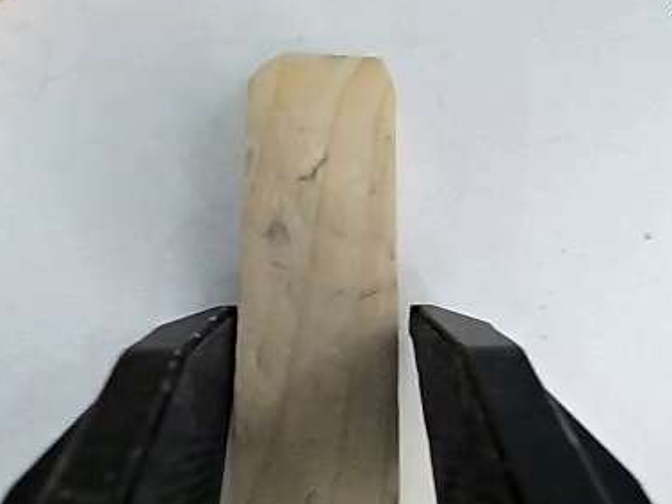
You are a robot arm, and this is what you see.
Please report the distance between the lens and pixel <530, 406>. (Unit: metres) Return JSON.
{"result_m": 0.063}
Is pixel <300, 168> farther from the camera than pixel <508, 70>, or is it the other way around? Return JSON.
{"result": "pixel <508, 70>"}
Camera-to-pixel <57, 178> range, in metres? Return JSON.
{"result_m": 0.105}
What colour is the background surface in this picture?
The background surface is a pale white-grey.
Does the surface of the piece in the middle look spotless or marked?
It looks marked, with several dark scuffs and scratches.
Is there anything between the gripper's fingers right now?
Yes, a wooden bar with dark scuff marks is between the gripper's fingers.
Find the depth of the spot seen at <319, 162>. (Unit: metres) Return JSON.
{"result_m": 0.095}
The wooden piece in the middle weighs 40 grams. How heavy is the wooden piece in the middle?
The wooden piece weighs 40 grams.
